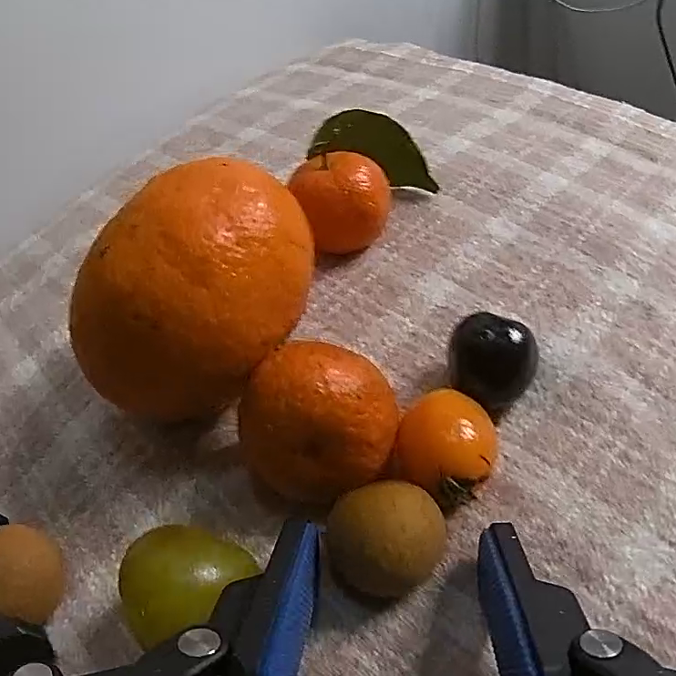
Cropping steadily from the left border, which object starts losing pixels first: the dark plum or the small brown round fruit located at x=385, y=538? The small brown round fruit
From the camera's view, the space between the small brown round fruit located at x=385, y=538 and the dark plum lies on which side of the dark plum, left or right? Left
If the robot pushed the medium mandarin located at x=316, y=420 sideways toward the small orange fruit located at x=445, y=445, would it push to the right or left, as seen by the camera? Right
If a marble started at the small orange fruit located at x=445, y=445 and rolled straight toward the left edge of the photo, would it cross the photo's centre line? Yes
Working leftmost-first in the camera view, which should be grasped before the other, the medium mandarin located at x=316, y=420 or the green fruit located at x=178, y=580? The green fruit
